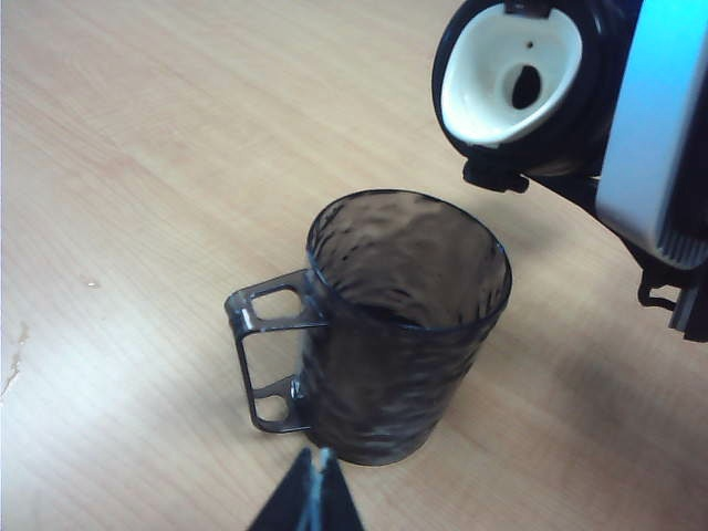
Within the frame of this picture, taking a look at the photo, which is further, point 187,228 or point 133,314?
point 187,228

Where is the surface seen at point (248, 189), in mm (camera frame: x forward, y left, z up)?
(348, 80, 53)

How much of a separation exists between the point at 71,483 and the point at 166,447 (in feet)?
0.12

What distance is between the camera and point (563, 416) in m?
0.26

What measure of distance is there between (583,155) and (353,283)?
0.12 m

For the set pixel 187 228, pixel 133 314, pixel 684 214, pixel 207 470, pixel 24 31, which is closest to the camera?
pixel 684 214

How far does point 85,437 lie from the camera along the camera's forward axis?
0.21 meters

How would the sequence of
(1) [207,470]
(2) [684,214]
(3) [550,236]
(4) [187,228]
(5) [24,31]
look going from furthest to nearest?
(5) [24,31] → (3) [550,236] → (4) [187,228] → (1) [207,470] → (2) [684,214]

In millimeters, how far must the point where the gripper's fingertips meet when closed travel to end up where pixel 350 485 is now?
131

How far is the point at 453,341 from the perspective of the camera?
163mm

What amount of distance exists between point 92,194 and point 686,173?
0.32 metres

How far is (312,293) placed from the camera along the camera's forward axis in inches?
6.82

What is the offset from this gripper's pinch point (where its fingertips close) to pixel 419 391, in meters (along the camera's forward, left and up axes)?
(0.089, -0.030, -0.008)

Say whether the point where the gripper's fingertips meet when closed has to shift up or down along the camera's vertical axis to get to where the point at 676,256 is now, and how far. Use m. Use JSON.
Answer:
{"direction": "up", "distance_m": 0.041}

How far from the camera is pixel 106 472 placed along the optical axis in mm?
201

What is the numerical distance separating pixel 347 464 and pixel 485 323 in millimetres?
99

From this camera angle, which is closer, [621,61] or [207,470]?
[621,61]

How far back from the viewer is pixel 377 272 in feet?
0.77

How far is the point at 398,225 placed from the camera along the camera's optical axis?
217mm

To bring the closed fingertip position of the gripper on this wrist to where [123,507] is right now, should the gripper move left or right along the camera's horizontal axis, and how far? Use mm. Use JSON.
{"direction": "left", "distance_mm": 83}

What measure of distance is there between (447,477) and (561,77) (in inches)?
6.65

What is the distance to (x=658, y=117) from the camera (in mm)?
116

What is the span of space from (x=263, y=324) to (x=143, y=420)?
95mm

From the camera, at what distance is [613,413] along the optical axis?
0.27m

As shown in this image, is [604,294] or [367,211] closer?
[367,211]

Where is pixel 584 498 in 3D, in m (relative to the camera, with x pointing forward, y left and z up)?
(0.228, -0.100, -0.105)

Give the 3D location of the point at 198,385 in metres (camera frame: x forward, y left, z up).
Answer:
(0.235, 0.077, -0.056)
